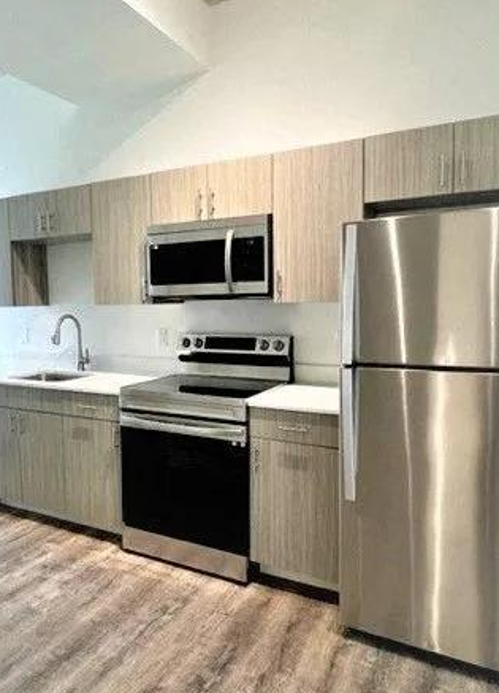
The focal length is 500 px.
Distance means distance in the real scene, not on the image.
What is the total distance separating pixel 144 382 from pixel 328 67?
2.02 m

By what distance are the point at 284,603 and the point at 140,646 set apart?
2.28 ft

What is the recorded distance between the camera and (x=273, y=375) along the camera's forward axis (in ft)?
9.58

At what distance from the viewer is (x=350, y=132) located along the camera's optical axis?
267cm

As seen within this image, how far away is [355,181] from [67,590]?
2440mm

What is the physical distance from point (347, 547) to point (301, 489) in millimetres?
340

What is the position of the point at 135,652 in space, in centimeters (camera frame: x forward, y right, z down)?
(205, -47, 125)

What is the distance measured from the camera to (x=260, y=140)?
2897 millimetres

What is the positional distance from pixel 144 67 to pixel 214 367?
5.96 feet

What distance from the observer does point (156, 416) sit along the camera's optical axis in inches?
103

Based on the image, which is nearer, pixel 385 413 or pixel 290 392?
pixel 385 413

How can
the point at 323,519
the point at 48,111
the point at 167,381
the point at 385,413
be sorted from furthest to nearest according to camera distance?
the point at 48,111 → the point at 167,381 → the point at 323,519 → the point at 385,413

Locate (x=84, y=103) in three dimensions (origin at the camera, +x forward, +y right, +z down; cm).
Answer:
(344, -117, -172)

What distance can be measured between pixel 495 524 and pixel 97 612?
1749mm

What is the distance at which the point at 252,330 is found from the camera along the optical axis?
3.04m

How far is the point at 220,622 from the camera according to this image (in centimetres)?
225

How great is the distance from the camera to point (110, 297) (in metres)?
3.08

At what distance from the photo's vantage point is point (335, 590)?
7.75 ft

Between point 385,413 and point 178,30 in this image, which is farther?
point 178,30

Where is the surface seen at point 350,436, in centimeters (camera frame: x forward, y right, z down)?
(201, 40, 36)

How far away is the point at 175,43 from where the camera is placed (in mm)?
2640

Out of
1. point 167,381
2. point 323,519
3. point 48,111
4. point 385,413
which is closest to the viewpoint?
point 385,413

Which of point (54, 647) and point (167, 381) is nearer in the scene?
point (54, 647)
